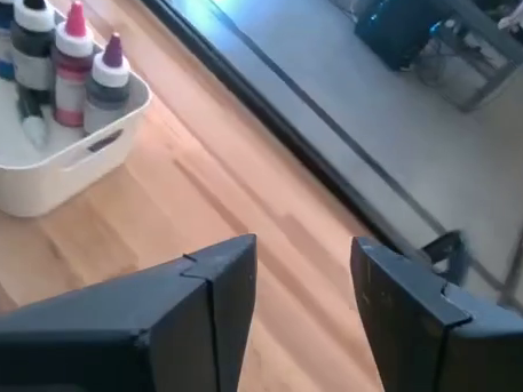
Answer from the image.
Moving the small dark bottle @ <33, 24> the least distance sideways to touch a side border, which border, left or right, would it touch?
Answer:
left
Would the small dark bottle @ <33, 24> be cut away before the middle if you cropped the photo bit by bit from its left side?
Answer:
yes
